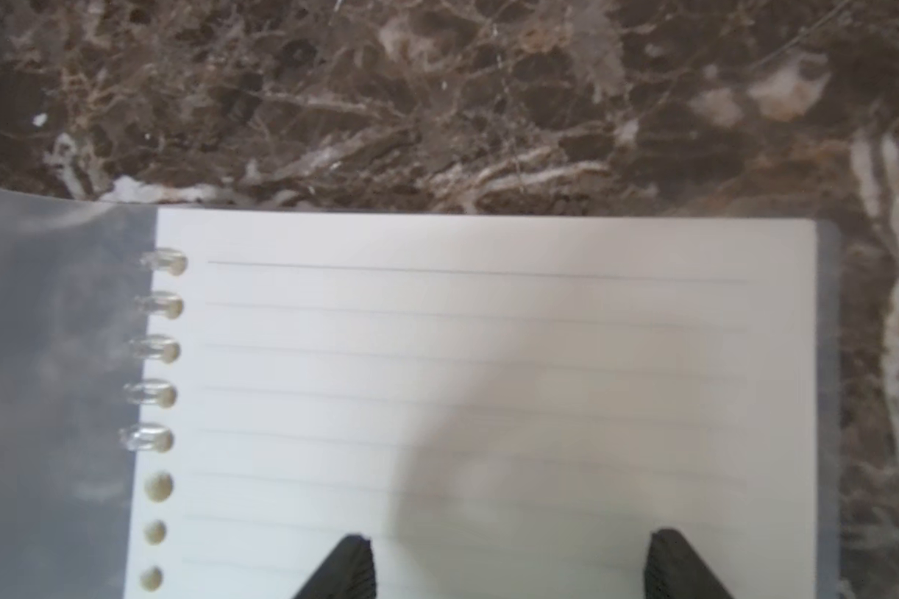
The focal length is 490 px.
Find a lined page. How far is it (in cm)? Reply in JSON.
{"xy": [494, 392], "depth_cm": 11.0}
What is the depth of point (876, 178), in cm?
10.2
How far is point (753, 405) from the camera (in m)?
0.101
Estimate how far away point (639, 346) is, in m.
0.106
